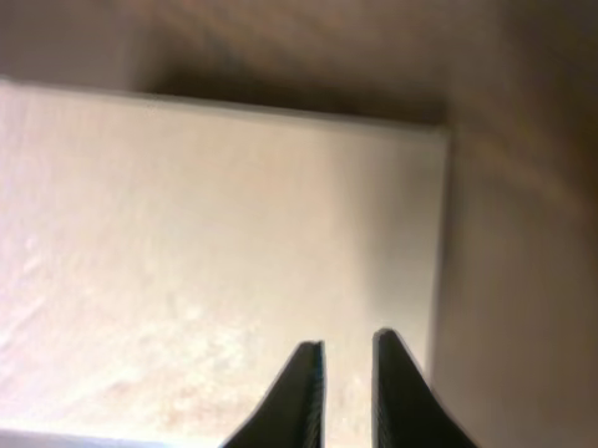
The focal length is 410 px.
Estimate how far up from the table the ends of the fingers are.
The drop is 18.3 centimetres.
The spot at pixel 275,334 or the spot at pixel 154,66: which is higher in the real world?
The spot at pixel 275,334 is higher.
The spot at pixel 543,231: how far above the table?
Its height is 0.0 centimetres.
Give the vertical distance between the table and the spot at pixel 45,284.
It's 10.1 centimetres up.
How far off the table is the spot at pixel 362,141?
It's 10.1 centimetres up.
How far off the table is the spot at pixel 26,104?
Its height is 10.1 centimetres.
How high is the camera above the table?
The camera is at 27.6 centimetres.
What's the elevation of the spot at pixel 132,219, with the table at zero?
It's 10.0 centimetres up.
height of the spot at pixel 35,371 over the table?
It's 10.7 centimetres up.
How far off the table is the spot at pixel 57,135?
It's 10.0 centimetres up.
